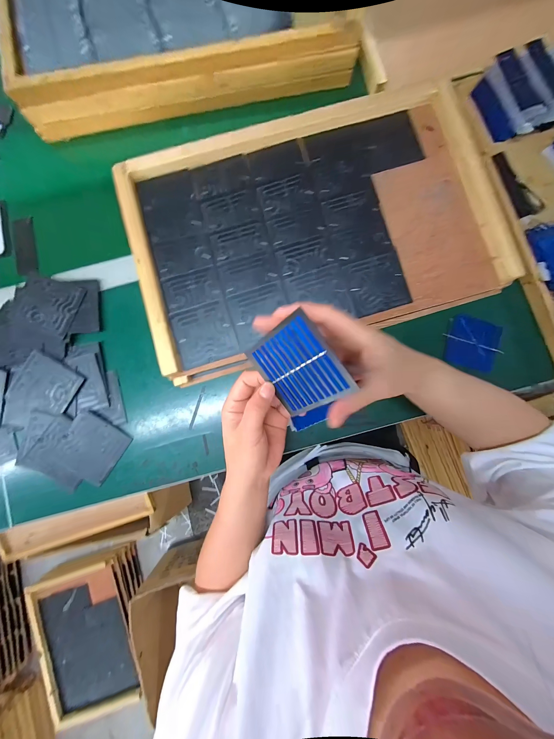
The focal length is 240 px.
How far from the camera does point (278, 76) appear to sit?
1.210 feet

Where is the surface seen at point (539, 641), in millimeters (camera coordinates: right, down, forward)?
(163, 168, 151)

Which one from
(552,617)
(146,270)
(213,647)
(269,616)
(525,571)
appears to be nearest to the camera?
(552,617)

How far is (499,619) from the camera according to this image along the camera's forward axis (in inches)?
6.45

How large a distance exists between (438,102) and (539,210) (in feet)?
0.686

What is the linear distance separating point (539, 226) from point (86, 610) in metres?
1.590

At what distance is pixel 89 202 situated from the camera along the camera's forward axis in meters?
0.380

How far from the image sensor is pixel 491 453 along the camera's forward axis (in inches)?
11.08

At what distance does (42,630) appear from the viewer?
853 millimetres

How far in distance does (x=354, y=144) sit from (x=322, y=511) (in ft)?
1.600

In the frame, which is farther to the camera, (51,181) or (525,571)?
(51,181)

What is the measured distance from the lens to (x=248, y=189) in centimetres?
34.1

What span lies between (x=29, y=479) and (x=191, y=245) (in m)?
0.398

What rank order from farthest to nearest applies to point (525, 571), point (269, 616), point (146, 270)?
1. point (146, 270)
2. point (269, 616)
3. point (525, 571)

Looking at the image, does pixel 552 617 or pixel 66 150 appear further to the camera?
pixel 66 150

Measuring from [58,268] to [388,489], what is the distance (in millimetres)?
549

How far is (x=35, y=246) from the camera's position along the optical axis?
0.375 meters

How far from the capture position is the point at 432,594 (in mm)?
189

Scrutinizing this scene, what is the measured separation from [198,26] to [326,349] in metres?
0.526

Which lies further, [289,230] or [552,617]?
[289,230]

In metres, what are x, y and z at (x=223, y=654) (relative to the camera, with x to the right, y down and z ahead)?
(-0.050, 0.262, 0.224)

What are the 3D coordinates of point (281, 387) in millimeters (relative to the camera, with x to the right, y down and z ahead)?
(4, 17, 234)

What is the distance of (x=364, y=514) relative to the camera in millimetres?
272
